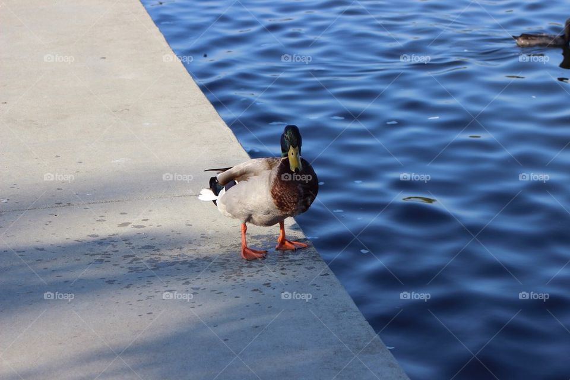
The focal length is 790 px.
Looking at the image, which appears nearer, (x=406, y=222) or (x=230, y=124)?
(x=406, y=222)

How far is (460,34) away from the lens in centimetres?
1112

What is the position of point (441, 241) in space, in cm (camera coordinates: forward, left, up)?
(595, -118, -39)

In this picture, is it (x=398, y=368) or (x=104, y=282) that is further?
(x=104, y=282)

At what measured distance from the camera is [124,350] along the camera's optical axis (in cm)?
364

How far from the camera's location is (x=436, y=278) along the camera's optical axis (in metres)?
5.45

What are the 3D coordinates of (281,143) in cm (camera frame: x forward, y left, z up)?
(466, 2, 28)

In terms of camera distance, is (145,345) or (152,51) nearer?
(145,345)

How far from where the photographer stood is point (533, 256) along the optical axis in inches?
224

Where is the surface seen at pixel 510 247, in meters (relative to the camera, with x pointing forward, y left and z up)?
(5.82, -1.67, -0.43)

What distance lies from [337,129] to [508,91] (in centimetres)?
234

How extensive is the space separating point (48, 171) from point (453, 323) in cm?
296

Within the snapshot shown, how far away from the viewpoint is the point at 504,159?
7375 millimetres

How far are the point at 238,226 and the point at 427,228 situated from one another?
1.78m

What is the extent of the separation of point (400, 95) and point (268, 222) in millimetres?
4570

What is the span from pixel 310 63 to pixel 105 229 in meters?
5.82

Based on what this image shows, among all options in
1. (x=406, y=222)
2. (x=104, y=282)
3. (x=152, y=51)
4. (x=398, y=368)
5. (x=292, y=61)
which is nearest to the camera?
(x=398, y=368)

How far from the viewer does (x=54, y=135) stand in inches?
241

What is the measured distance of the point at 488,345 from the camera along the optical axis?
4.70 meters

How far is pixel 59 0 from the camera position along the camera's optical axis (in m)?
9.59

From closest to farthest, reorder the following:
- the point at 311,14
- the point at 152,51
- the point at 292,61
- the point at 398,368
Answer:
1. the point at 398,368
2. the point at 152,51
3. the point at 292,61
4. the point at 311,14

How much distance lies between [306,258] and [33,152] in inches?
94.6

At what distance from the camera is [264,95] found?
29.9ft
